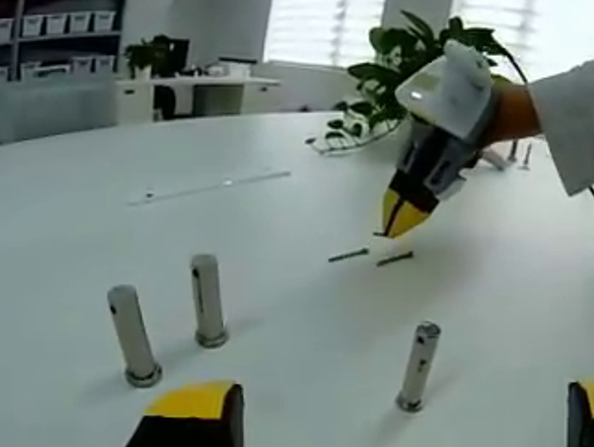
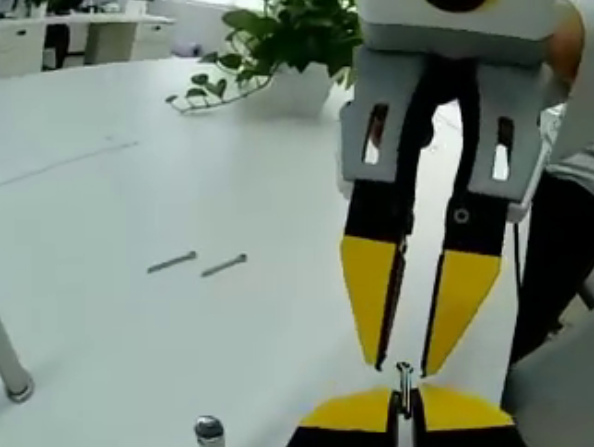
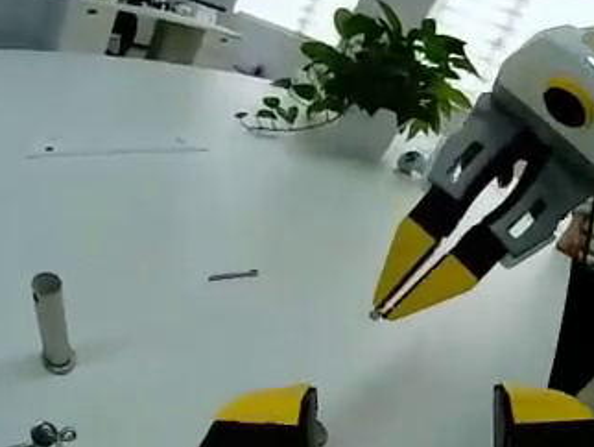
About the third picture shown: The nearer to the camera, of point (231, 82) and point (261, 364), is point (261, 364).
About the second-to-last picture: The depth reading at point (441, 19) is twelve centimetres.
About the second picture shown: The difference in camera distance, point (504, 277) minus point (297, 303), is nine centimetres.
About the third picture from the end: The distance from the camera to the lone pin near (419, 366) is twenty-one centimetres.
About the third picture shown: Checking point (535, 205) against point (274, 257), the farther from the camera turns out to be point (274, 257).
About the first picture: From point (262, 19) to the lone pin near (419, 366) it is four hundred seventy-eight centimetres.
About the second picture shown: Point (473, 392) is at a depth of twenty-seven centimetres.
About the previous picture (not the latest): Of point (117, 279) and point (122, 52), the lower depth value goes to point (117, 279).
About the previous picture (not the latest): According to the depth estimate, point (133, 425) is twenty-one centimetres from the camera.
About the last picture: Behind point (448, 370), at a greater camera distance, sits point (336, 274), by nine centimetres.
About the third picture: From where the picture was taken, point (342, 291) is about forty centimetres away.
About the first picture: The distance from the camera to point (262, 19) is four hundred twenty-four centimetres.
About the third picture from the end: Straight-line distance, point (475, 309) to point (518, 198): forty-five centimetres.
